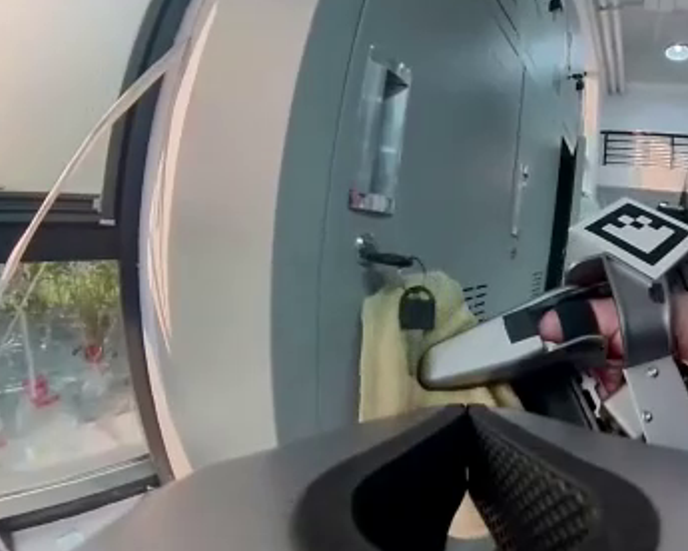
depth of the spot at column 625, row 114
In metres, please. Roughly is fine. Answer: The spot at column 625, row 114 sits about 3.16 m away.
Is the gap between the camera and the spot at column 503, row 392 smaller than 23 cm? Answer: Yep
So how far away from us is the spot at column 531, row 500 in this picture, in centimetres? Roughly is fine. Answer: Looks like 6 cm.
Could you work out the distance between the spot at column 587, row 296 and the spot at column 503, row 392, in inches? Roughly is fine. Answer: About 3 in, straight-line.
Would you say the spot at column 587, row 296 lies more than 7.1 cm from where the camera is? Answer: Yep
